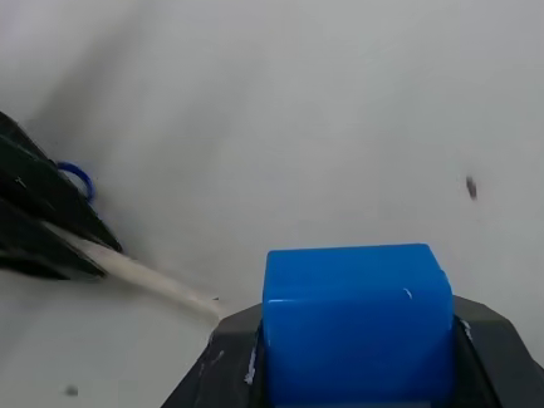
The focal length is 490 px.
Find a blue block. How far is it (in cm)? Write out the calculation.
Location: (356, 314)
Edge pixels: (264, 338), (453, 333)
Apparent size = sqrt((453 - 264)^2 + (338 - 333)^2) = 189 px
True size: about 2.9 cm
Depth = focal length * true size / apparent size = 490 * 2.9 / 189 = 7.5 cm
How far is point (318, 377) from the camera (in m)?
0.077
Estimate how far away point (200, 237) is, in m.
0.144
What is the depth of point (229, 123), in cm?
16.7
